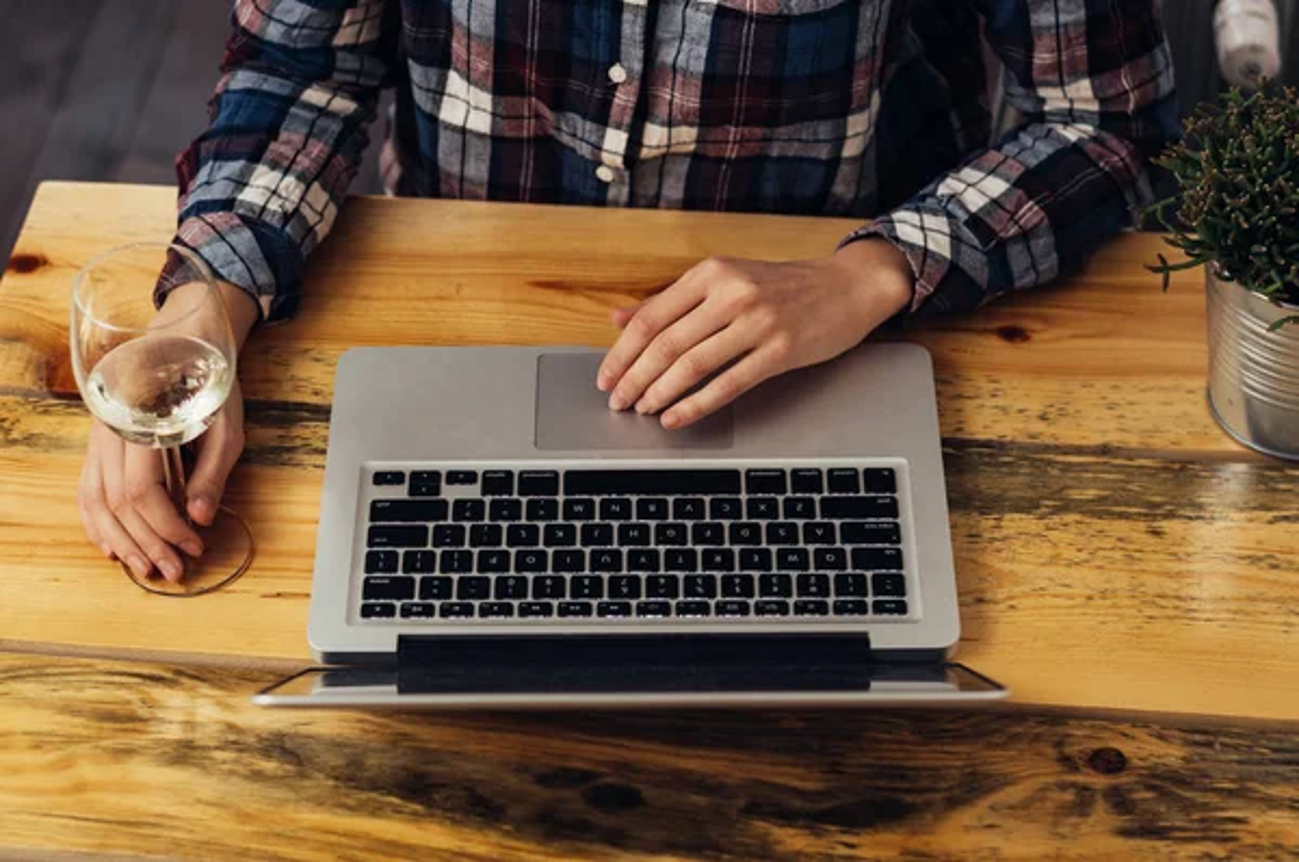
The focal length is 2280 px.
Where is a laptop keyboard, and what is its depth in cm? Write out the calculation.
Pixel: (635, 542)
Opposite edges: (366, 546), (903, 542)
Size in pixels = √((903 − 366)² + (546 − 542)²) = 537 px
True size ≈ 27.3 cm
Depth = focal length × true size / size in pixels = 2280 × 27.3 / 537 = 115.9 cm
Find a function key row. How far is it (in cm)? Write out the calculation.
Pixel: (635, 607)
Opposite edges: (362, 611), (903, 607)
Size in pixels = √((903 − 362)² + (611 − 607)²) = 541 px
True size ≈ 27.1 cm
Depth = focal length × true size / size in pixels = 2280 × 27.1 / 541 = 114.2 cm
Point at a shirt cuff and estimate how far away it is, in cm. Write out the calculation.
Pixel: (243, 260)
Opposite edges: (176, 232), (299, 284)
Size in pixels = √((299 − 176)² + (284 − 232)²) = 134 px
True size ≈ 7.5 cm
Depth = focal length × true size / size in pixels = 2280 × 7.5 / 134 = 127.6 cm
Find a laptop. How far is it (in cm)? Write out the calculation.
Pixel: (631, 540)
Opposite edges: (319, 533), (949, 546)
Size in pixels = √((949 − 319)² + (546 − 533)²) = 630 px
True size ≈ 32.1 cm
Depth = focal length × true size / size in pixels = 2280 × 32.1 / 630 = 116.2 cm
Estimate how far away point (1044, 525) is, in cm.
120.0
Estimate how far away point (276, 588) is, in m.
1.17
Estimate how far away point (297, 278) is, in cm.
128.2
